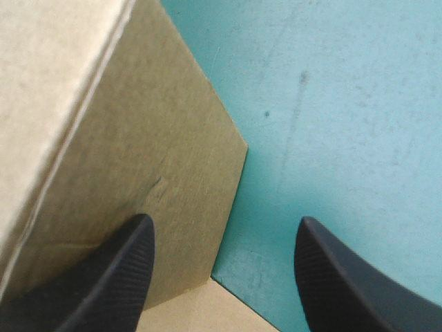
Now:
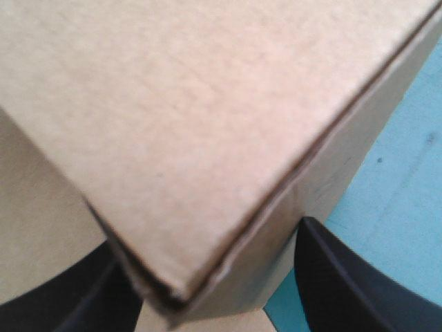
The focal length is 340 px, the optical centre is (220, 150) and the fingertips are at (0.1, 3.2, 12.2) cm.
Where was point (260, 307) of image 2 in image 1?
[208, 278]
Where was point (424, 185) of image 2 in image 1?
[310, 122]
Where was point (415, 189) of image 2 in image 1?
[304, 129]
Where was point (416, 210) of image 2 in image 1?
[310, 146]
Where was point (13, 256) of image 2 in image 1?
out of view
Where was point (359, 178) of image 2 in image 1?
[256, 136]
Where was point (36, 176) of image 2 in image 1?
out of view
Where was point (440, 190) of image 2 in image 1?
[324, 121]
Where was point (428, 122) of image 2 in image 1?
[296, 63]
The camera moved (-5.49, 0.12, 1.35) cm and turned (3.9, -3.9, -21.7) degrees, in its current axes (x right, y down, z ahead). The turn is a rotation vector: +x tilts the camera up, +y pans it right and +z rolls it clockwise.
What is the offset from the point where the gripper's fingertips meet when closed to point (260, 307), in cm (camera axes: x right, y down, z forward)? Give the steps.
Match in image 1: (208, 278)
Lens distortion: small
With the camera's turn undone = (208, 278) rotated by (-3.9, 3.9, 21.7) degrees = (179, 294)
Parallax in x = 179 - 260 = -81 px
Pixels from centre = 179 - 220 = -41 px
Depth = (focal length * move right - pixels from centre * move ahead) / parallax = (340 * (-5.49) - (-41) * 1.35) / (-81) = (-1866.6 - (-55.35)) / (-81) = -1811.25 / (-81) = 22.4 cm
Right of the camera = (x - centre x) * depth / focal length = (260 - 220) * 22.4 / 340 = 2.6 cm
Down from the camera = (y - centre y) * depth / focal length = (307 - 150) * 22.4 / 340 = 10.3 cm
From the fingertips = (right, down, depth) - fingertips = (2.6, 10.3, 22.4) - (0.1, 3.2, 12.2) = (2.5, 7.1, 10.2) cm
Would the fingertips close on that exact spot? no
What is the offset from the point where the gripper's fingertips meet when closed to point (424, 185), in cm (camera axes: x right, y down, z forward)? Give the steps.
Match in image 1: (310, 122)
Lens distortion: small
With the camera's turn undone = (310, 122) rotated by (-3.9, 3.9, 21.7) degrees = (334, 185)
Parallax in x = 334 - 424 = -90 px
Pixels from centre = 334 - 220 = 114 px
Depth = (focal length * move right - pixels from centre * move ahead) / parallax = (340 * (-5.49) - 114 * 1.35) / (-90) = (-1866.6 - 153.9) / (-90) = -2020.5 / (-90) = 22.4 cm
Right of the camera = (x - centre x) * depth / focal length = (424 - 220) * 22.4 / 340 = 13.4 cm
Down from the camera = (y - centre y) * depth / focal length = (185 - 150) * 22.4 / 340 = 2.3 cm
From the fingertips = (right, down, depth) - fingertips = (13.4, 2.3, 22.4) - (0.1, 3.2, 12.2) = (13.3, -0.9, 10.2) cm
Would the fingertips close on that exact spot? no
